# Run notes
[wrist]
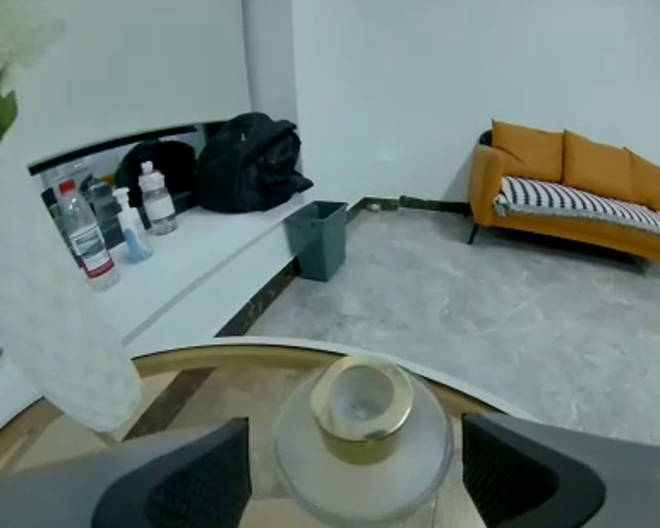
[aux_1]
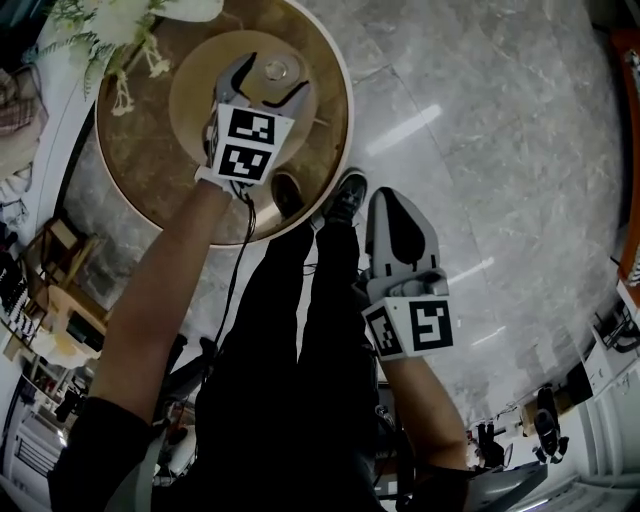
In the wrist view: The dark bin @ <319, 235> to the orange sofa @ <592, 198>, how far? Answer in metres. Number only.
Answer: 1.562
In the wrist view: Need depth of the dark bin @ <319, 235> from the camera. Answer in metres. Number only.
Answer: 1.045
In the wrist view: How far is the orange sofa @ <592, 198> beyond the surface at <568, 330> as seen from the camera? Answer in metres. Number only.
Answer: 0.314
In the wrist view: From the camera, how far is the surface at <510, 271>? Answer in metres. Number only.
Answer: 1.138
